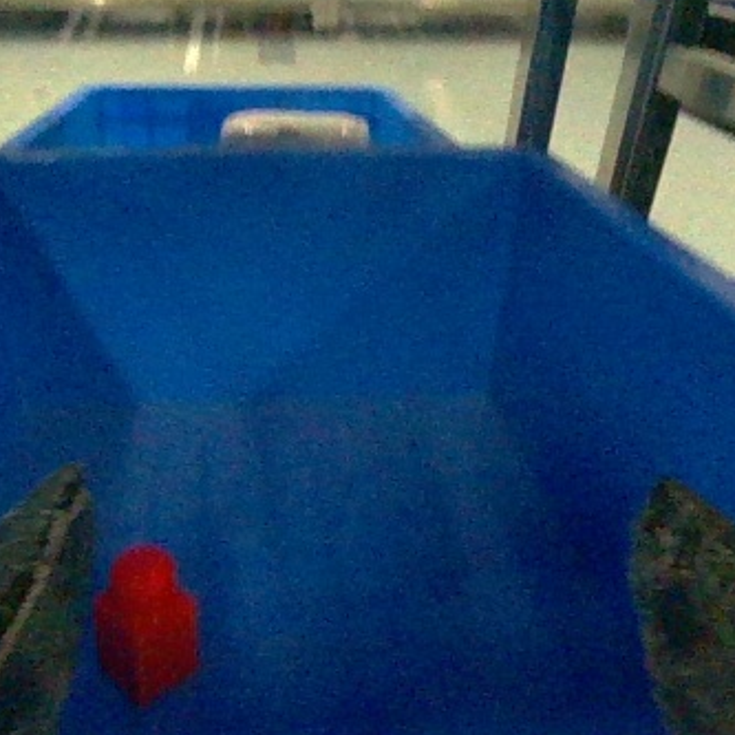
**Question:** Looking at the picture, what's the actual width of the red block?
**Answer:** 4.1 centimeters

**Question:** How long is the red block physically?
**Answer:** 6.4 centimeters

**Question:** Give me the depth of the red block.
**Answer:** 34.2 centimeters

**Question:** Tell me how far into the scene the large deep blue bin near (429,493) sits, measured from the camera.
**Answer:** 50.0 centimeters

